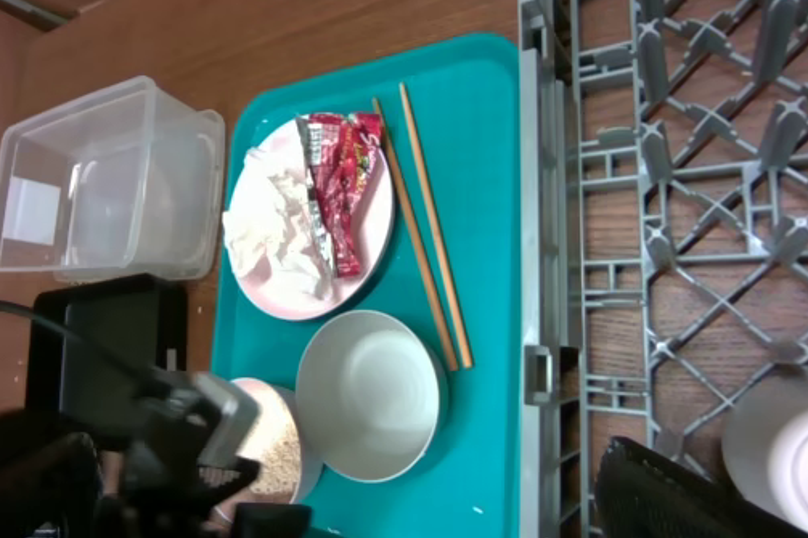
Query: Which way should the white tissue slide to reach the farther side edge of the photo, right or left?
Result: right
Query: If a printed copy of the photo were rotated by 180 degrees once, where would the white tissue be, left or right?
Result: right
